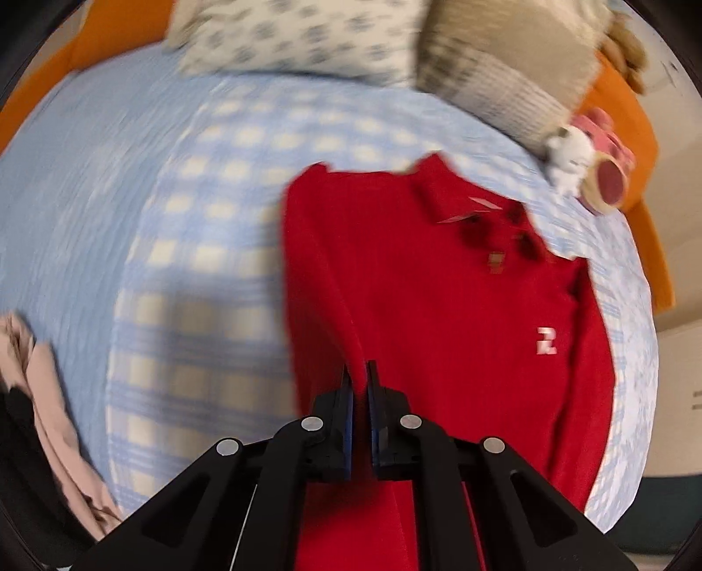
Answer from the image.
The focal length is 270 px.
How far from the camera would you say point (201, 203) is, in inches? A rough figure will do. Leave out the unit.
9
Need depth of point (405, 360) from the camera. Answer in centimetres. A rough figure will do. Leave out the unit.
23
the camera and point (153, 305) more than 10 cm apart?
yes
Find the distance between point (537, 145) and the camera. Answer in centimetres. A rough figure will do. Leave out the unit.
41
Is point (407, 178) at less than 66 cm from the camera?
yes
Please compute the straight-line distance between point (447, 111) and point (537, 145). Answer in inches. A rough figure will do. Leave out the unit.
9
